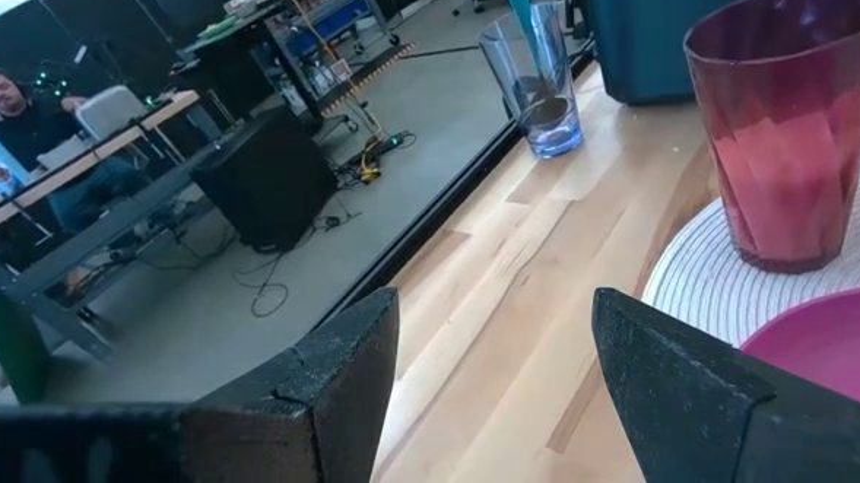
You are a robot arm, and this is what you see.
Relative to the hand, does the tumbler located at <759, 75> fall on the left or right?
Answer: Right.
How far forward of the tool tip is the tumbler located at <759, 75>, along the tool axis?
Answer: 13.8 centimetres.
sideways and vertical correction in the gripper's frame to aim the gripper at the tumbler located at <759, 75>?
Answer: 13.5 centimetres right, 4.6 centimetres up.
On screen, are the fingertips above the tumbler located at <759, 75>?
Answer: No.
